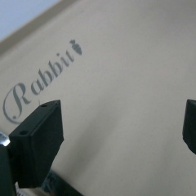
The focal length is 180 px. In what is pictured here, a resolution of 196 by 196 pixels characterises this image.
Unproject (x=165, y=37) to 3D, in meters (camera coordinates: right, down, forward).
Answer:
(0.088, -0.080, 0.226)

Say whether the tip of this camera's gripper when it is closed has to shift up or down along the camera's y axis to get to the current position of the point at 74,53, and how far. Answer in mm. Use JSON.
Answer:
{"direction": "up", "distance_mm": 54}

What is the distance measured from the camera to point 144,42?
21.4 centimetres

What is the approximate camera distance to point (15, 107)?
0.512 feet

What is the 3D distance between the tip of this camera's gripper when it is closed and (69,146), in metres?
0.065

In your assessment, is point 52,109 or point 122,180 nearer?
point 52,109

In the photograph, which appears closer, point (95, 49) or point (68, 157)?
point (68, 157)

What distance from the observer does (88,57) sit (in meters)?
0.190

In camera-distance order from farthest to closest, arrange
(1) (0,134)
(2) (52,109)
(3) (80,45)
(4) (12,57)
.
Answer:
(3) (80,45) → (4) (12,57) → (1) (0,134) → (2) (52,109)

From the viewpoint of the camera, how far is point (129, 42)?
0.687 ft

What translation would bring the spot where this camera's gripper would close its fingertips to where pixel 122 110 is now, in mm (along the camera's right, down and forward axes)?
(7, 5, 60)

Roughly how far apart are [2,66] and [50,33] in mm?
60

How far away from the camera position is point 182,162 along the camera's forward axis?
0.538 feet

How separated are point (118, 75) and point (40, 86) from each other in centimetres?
7.9

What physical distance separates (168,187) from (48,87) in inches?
5.56

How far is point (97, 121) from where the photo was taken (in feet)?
0.538

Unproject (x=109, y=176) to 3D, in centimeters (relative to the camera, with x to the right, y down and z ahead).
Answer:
(1.0, 6.5, 14.8)

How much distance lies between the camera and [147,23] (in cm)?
22.9

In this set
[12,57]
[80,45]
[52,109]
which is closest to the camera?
[52,109]

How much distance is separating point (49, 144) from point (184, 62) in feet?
0.648

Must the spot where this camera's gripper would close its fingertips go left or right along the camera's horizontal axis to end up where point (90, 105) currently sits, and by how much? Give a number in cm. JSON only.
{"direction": "left", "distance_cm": 2.3}

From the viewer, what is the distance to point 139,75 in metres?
0.193

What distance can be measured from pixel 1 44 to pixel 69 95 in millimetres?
78

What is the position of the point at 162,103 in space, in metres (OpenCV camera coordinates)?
(0.069, 0.006, 0.185)

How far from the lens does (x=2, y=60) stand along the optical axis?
0.170 metres

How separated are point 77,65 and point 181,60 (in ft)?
0.425
